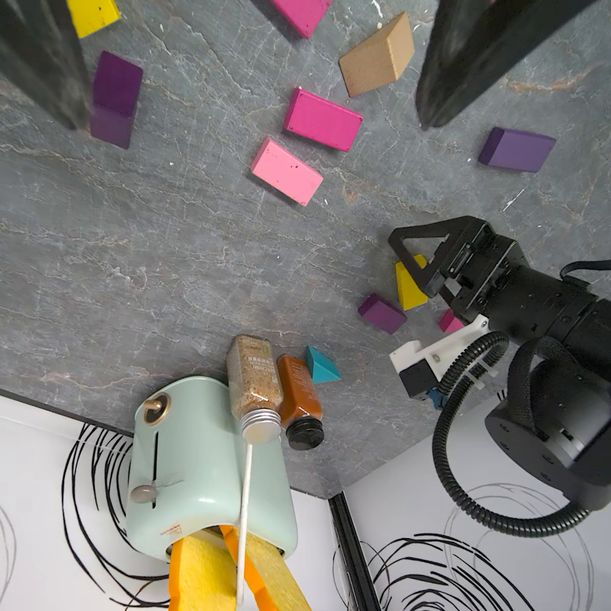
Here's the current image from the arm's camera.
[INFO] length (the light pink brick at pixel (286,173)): 63 millimeters.
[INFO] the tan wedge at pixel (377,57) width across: 36 millimeters.
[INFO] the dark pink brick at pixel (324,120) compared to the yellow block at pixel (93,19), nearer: The yellow block.
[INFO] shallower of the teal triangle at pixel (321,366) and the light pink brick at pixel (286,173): The light pink brick.
